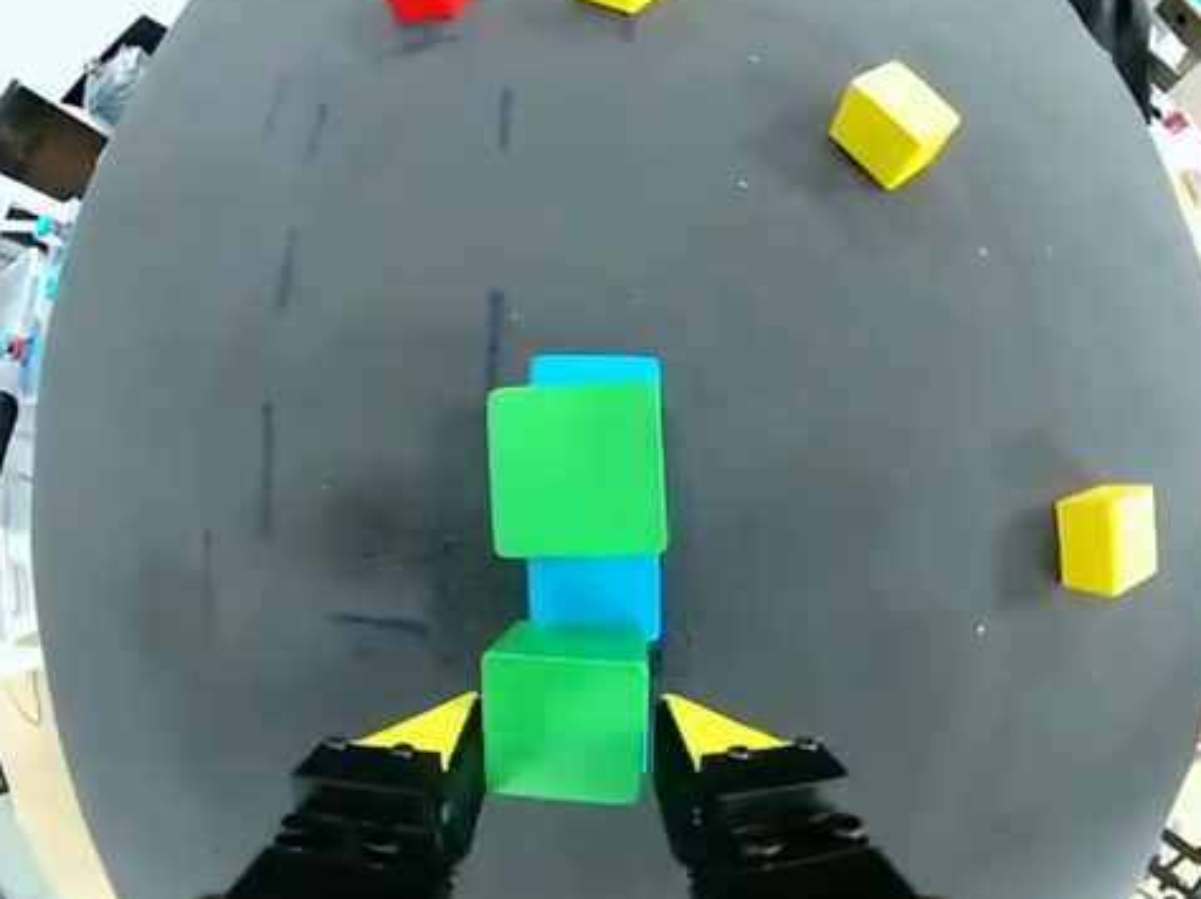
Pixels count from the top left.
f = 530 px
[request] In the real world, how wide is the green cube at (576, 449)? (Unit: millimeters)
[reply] Something like 29 mm.
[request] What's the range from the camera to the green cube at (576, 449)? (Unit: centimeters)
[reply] I'd say 8.9 cm.
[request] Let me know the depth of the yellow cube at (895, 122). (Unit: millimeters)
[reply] 108 mm, roughly.
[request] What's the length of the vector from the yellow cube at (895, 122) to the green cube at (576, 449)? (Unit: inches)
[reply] 5.7 in
